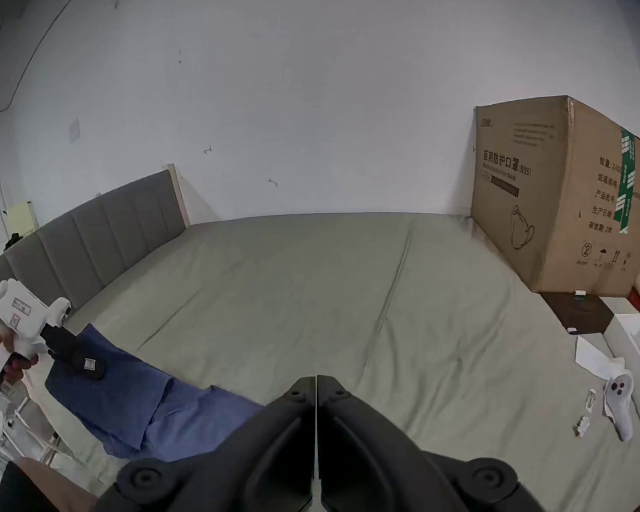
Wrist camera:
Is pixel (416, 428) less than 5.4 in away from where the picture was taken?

Nope

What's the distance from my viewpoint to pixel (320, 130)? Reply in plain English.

The photo places pixel (320, 130) at a depth of 38.6 in.

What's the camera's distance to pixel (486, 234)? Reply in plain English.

Pixel (486, 234) is at a depth of 31.6 in.

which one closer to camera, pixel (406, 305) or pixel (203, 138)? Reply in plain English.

Pixel (406, 305) and pixel (203, 138) differ in depth, and the closer of them is pixel (406, 305).

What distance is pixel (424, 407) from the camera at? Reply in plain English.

Pixel (424, 407) is at a depth of 11.3 in.

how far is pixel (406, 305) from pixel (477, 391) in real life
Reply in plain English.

The Euclidean distance from pixel (477, 391) to pixel (406, 305) measures 9.3 in.

